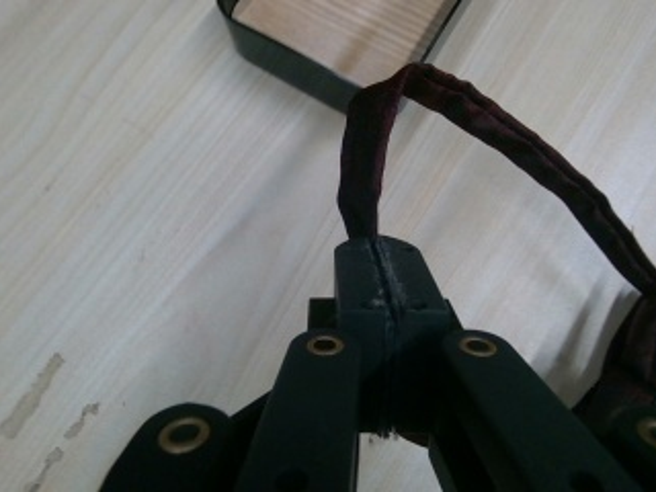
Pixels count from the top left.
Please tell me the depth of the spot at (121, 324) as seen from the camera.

It's 7.8 in away.

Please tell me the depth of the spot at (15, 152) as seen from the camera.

It's 8.5 in away.

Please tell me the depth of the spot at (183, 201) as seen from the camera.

It's 8.2 in away.

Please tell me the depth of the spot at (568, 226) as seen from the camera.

It's 8.1 in away.

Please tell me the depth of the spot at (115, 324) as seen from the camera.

It's 7.8 in away.

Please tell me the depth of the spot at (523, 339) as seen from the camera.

It's 7.7 in away.

